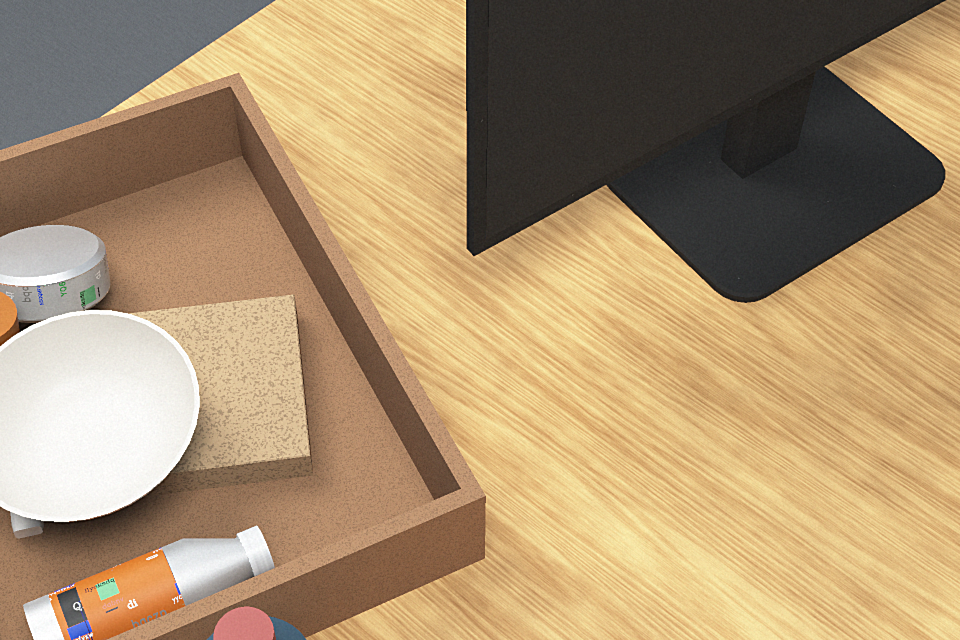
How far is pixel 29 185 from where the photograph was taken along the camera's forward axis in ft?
3.503

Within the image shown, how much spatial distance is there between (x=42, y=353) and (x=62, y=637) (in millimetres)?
196

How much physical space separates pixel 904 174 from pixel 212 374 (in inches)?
20.97

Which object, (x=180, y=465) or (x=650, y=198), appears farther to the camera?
(x=650, y=198)

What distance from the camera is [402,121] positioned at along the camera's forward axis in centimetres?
117.1

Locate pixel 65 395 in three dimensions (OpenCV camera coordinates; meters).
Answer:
(-0.266, 0.048, 0.965)

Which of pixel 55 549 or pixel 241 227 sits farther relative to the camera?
pixel 241 227

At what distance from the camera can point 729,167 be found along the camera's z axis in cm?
112.9

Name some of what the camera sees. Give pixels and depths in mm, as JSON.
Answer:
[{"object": "can", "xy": [53, 271], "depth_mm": 997}, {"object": "monitor", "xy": [663, 88], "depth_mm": 954}]

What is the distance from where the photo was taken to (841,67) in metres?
1.211

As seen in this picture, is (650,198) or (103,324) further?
(650,198)

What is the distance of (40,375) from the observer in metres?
0.960

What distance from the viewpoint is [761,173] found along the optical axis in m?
1.125

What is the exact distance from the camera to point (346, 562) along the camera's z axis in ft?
2.816

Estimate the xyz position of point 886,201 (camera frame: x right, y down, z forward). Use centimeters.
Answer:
(30.0, -8.7, 110.9)

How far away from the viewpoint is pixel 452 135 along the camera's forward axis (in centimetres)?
116.2

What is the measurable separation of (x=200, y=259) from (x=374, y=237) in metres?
0.126

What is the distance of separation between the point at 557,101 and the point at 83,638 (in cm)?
41.4
